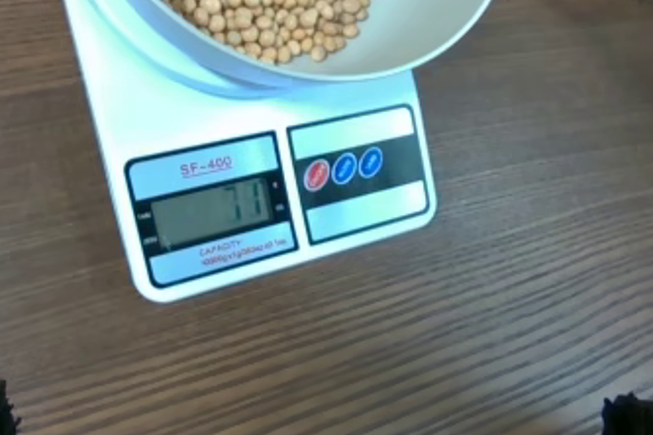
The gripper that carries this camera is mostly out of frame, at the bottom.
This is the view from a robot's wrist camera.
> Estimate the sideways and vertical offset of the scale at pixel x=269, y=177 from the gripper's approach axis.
Left: 2.5 cm, down: 4.4 cm
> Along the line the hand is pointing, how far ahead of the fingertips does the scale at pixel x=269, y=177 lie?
19.1 cm
